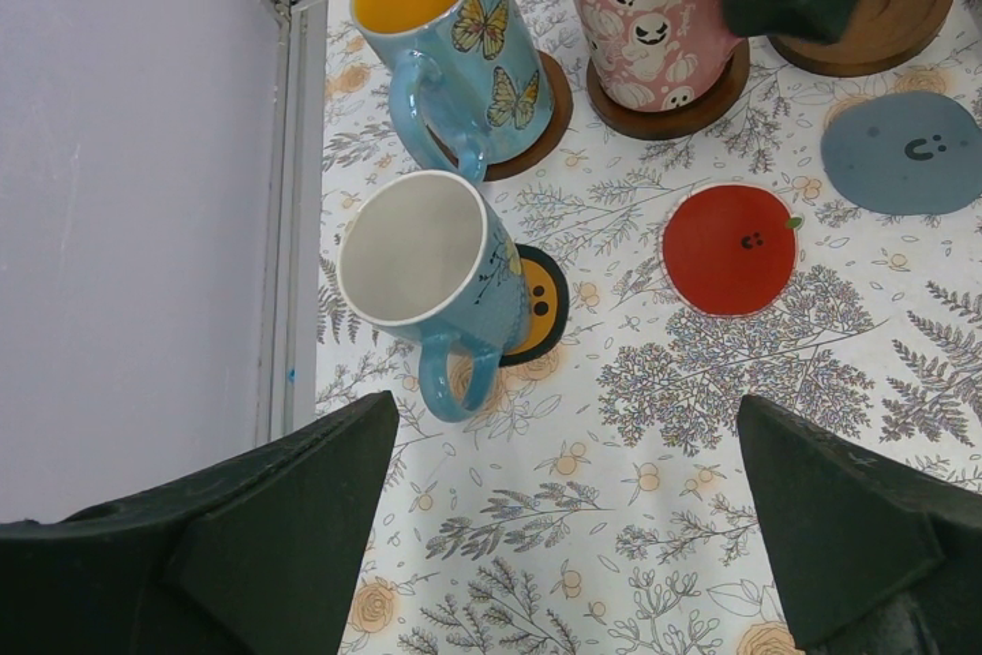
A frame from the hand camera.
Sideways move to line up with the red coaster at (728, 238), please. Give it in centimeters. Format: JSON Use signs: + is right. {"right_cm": 9.5}
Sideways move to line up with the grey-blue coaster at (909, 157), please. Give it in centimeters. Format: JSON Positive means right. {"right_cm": 19.5}
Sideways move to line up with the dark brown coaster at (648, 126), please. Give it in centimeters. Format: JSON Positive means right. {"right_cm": 5.1}
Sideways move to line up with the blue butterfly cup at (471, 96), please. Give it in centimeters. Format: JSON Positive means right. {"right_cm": -5.7}
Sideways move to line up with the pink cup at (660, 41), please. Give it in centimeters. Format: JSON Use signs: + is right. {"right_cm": 5.0}
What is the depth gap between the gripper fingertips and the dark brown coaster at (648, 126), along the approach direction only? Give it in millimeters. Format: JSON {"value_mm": 266}
